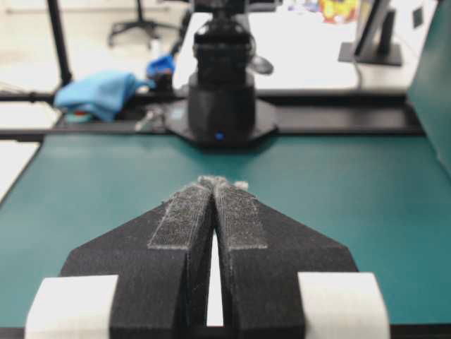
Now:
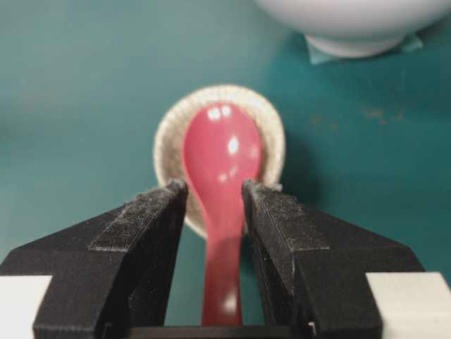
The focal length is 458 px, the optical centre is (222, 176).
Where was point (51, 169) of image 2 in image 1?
out of view
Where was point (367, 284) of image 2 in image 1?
on the gripper
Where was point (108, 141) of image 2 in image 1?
out of view
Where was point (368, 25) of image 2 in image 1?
out of view
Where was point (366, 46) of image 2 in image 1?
out of view
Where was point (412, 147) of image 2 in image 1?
out of view
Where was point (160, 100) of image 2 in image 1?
out of view
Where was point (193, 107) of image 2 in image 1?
out of view
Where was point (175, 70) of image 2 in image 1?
out of view
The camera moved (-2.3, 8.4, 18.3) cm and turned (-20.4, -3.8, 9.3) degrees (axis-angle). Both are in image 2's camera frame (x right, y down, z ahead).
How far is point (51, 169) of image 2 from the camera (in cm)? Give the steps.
Match in image 1: out of view, so can't triangulate
Depth ≈ 26.3 cm
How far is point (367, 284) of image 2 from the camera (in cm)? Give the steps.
Match in image 1: it moves with the camera, so can't triangulate
Depth ≈ 8.1 cm
